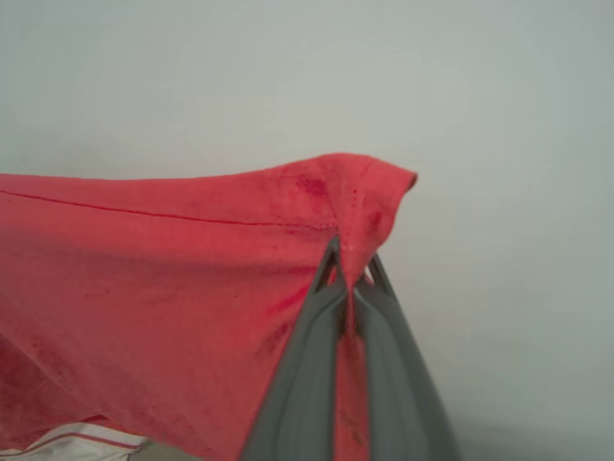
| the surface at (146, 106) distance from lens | 12.5 in |
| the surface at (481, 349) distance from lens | 13.1 in |
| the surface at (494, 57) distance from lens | 8.0 in |
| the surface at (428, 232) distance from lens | 11.1 in |
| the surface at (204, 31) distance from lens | 12.3 in |
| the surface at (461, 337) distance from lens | 13.1 in |
